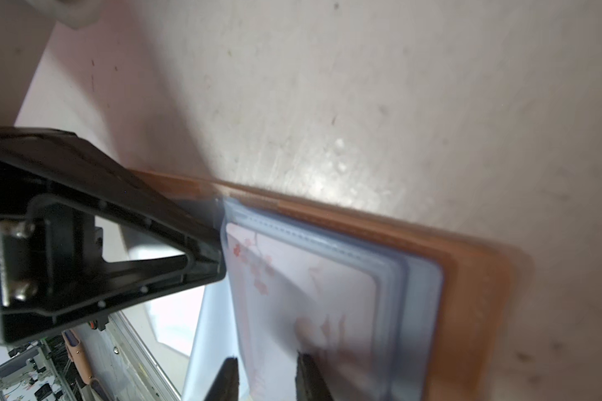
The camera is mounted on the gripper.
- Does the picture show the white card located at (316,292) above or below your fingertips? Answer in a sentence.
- The white card located at (316,292) appears above the fingertips in the picture.
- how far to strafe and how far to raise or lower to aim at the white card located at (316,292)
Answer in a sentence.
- Before approaching the white card located at (316,292), the arm must first move 1 inch right and 1 inch up.
